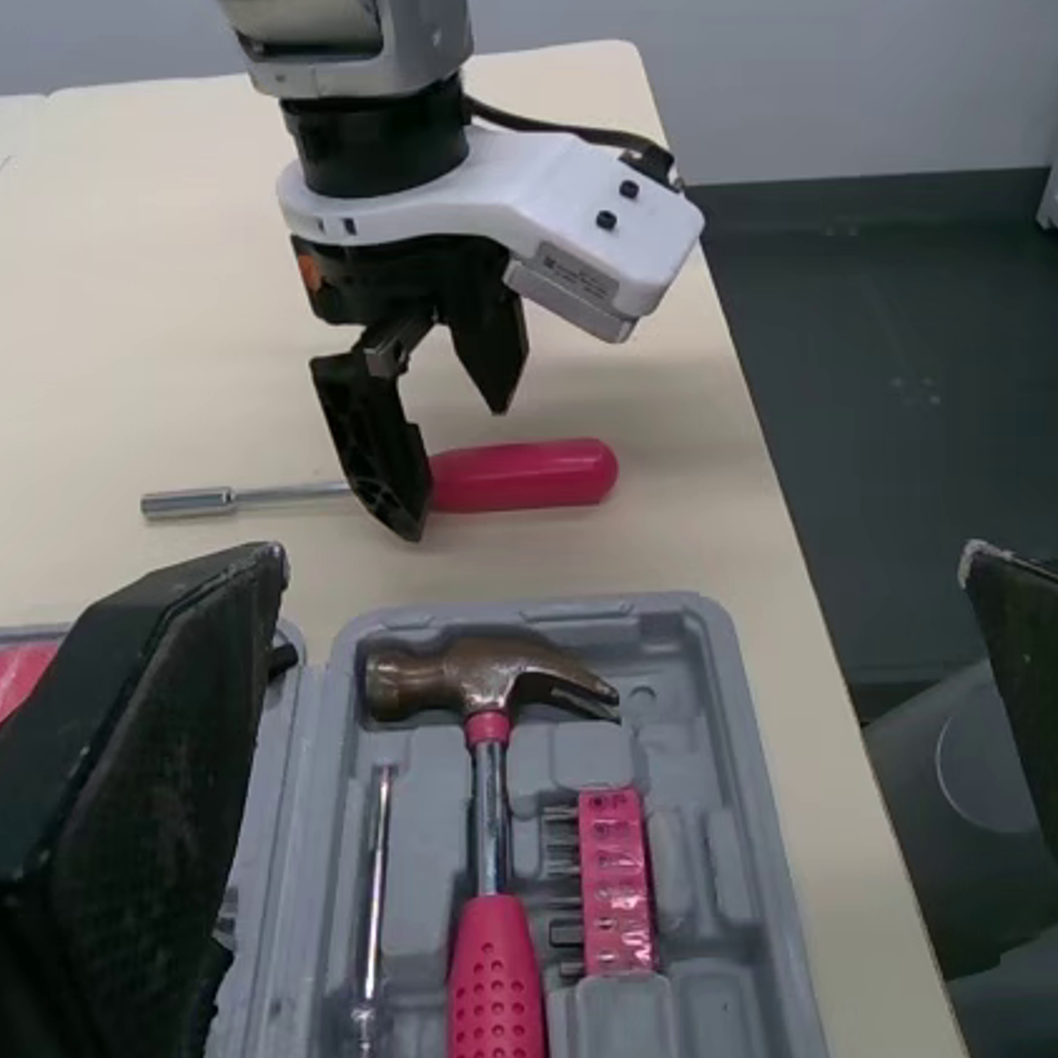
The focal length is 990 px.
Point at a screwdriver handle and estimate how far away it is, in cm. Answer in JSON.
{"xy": [497, 989], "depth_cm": 22.1}
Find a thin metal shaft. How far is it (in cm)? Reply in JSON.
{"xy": [492, 816], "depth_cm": 25.2}
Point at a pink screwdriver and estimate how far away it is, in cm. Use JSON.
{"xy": [547, 475], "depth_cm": 34.1}
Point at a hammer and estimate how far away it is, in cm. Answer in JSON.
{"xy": [480, 678], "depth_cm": 28.1}
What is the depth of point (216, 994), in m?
0.23
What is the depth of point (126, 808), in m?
0.06
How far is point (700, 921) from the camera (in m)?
0.24
